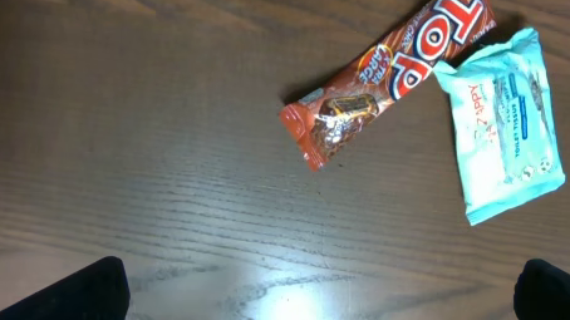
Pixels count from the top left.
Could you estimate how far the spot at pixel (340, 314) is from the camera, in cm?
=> About 33.6 cm.
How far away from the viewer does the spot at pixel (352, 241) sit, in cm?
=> 32.4 cm or so.
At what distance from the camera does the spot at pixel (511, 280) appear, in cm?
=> That's 33.3 cm.
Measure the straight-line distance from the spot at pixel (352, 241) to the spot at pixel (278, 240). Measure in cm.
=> I'd say 5.8 cm.
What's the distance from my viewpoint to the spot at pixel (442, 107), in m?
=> The spot at pixel (442, 107) sits about 0.303 m away.
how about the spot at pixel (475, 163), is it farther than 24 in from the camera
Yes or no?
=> No
